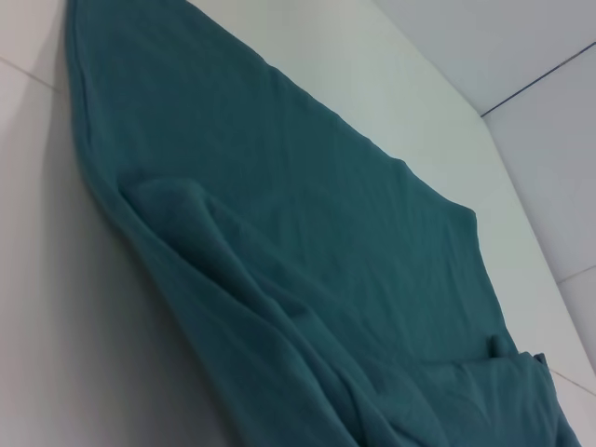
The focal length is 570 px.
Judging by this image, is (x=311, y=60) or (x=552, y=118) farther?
(x=552, y=118)

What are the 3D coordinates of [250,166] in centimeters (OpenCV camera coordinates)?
(-2.9, -4.3, 39.4)

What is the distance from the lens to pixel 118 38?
349 mm

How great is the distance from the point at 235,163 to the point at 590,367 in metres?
0.71

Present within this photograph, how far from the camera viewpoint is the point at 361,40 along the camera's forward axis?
76.8 cm

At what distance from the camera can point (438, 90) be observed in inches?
38.35

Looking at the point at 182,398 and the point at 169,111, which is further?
the point at 169,111

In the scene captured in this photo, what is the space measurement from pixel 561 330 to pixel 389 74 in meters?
0.44

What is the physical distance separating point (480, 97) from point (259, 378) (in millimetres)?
983

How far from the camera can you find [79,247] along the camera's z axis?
0.25 metres

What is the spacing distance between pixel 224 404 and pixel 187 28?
0.28 m

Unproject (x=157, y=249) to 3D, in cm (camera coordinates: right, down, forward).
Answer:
(-6.7, 1.1, 28.3)

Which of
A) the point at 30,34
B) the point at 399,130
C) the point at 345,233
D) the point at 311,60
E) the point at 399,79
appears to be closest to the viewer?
the point at 30,34

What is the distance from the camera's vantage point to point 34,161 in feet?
0.85

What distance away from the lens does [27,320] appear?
0.722 feet

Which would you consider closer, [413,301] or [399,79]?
[413,301]

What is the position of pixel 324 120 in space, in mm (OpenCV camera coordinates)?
(30, -101, 533)

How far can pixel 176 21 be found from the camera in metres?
0.41

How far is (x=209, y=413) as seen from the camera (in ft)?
0.87

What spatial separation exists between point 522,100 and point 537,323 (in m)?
0.54

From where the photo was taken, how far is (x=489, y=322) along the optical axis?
0.59 m

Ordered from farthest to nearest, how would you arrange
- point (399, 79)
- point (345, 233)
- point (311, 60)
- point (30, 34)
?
point (399, 79) → point (311, 60) → point (345, 233) → point (30, 34)

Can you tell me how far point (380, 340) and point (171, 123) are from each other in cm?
21.0
